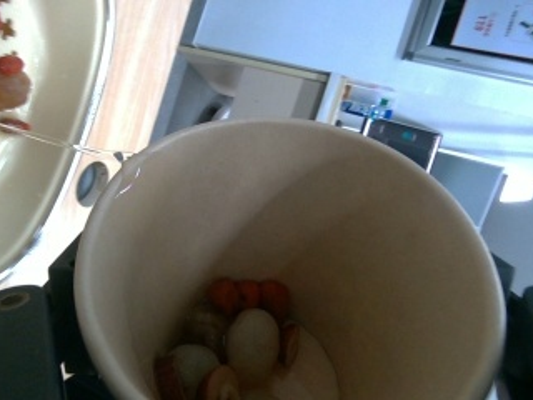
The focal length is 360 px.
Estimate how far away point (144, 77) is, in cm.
40.0
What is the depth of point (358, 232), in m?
0.098
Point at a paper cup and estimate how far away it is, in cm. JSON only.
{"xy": [295, 250], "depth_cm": 12.2}
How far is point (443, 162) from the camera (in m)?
1.862
